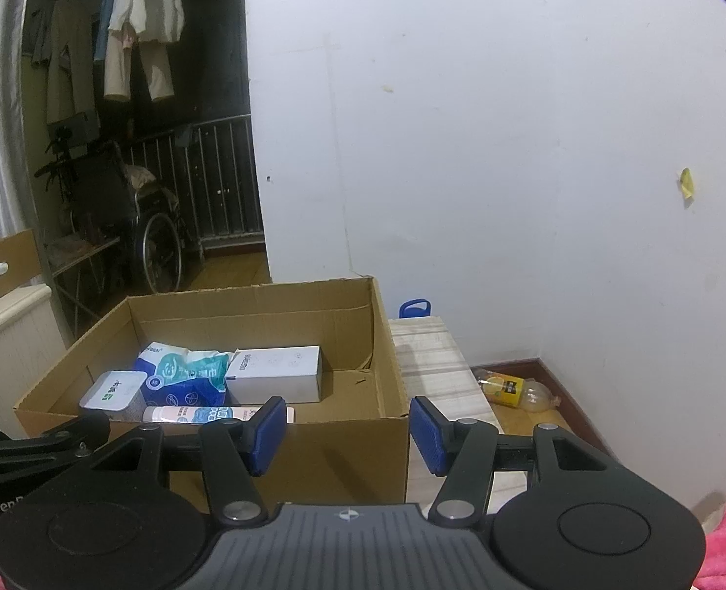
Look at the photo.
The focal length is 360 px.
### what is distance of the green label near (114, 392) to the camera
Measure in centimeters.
26.8 cm

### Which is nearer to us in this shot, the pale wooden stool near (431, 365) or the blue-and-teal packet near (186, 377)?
The blue-and-teal packet

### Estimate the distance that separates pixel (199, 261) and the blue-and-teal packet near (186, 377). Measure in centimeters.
205.2 cm

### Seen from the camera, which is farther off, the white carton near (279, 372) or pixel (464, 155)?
Pixel (464, 155)

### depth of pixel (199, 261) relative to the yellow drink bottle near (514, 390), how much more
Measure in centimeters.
124.5 cm

